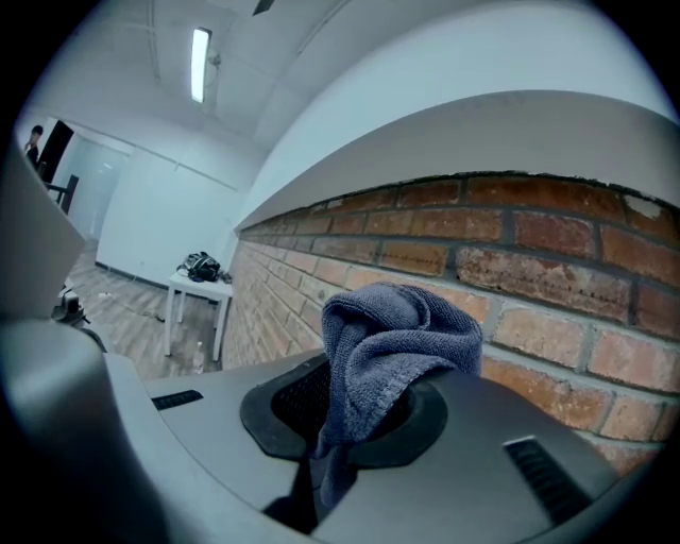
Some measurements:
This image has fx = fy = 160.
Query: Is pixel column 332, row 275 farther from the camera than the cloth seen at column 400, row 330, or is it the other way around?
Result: pixel column 332, row 275
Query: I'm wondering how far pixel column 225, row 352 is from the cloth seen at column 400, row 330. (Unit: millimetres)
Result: roughly 1573 millimetres
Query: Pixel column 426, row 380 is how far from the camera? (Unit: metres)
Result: roughly 0.061 metres
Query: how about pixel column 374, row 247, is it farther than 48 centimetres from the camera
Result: no
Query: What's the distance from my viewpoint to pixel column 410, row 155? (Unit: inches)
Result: roughly 6.7 inches
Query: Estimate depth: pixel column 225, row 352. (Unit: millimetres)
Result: roughly 1065 millimetres
